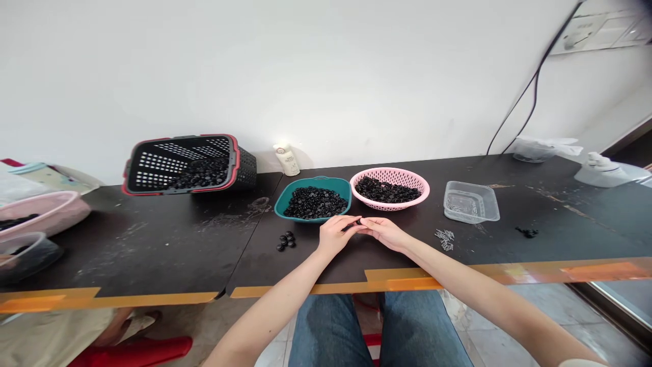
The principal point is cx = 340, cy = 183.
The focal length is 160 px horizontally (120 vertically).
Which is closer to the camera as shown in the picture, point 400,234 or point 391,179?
point 400,234

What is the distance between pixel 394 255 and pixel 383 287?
98 millimetres

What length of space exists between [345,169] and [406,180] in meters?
0.32

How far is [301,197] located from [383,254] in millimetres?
328

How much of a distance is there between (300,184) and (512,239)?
615 millimetres

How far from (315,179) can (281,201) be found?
0.15m

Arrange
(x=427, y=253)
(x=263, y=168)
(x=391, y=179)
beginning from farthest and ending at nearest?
(x=263, y=168)
(x=391, y=179)
(x=427, y=253)

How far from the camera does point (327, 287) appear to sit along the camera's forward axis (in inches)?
13.25

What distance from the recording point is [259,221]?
51.4 centimetres

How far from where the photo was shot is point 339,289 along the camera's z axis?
1.086ft

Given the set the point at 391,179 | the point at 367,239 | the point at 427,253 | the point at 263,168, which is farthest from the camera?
the point at 263,168

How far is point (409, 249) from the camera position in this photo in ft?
1.09

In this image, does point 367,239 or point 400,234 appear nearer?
point 400,234

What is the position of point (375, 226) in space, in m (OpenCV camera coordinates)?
(0.077, 0.124, 0.352)

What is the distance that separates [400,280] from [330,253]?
6.28 inches

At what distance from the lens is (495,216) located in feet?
1.30

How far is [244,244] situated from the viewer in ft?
1.45

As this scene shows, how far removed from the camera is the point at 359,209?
1.895 ft

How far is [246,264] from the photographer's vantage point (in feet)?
1.29

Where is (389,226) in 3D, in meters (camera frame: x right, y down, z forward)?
(0.112, 0.128, 0.364)

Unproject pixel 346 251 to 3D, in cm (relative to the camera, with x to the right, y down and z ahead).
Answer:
(1.8, 22.8, 40.6)

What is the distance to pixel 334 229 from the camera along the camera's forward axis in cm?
34.1
